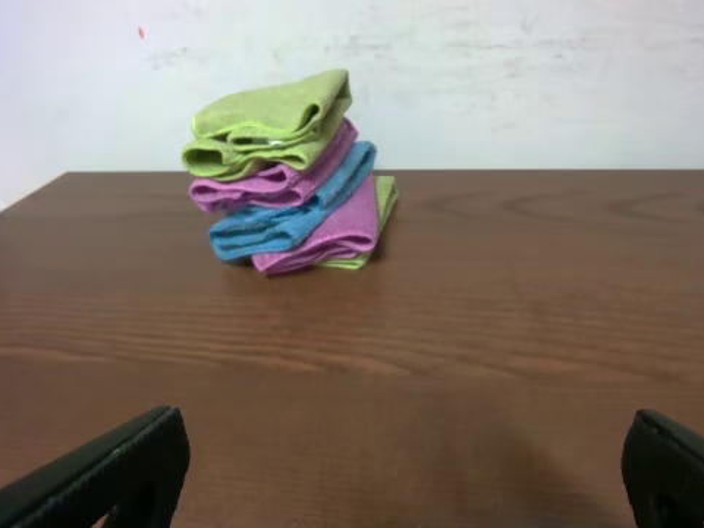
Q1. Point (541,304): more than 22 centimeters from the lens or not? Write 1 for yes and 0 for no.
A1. 1

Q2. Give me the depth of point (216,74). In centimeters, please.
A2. 64.1 centimeters

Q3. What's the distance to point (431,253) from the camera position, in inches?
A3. 17.7 inches

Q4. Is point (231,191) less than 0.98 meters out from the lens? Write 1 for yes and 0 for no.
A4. 1

